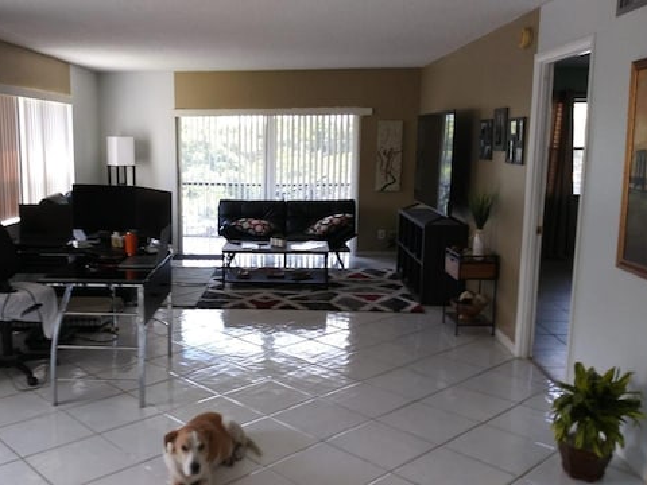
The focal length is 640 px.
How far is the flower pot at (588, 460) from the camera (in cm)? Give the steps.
Edge pixels: (558, 445), (611, 459)
Real span: about 25.7 cm
Apparent span = sqrt((611 - 558)^2 + (459 - 445)^2) = 55 px
Distance = focal length * real span / apparent span = 640 * 25.7 / 55 = 299.1 cm
